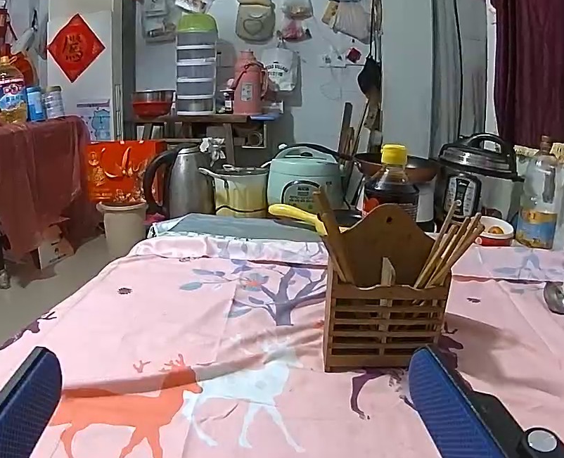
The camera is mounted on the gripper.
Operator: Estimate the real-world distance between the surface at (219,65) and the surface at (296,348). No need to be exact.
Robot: 2.4m
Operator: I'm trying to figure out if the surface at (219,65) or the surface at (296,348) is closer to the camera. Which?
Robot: the surface at (296,348)
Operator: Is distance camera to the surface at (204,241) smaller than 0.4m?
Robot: nope
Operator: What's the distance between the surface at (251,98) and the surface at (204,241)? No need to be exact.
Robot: 1.7m
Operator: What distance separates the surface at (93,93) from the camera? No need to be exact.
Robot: 2.4m
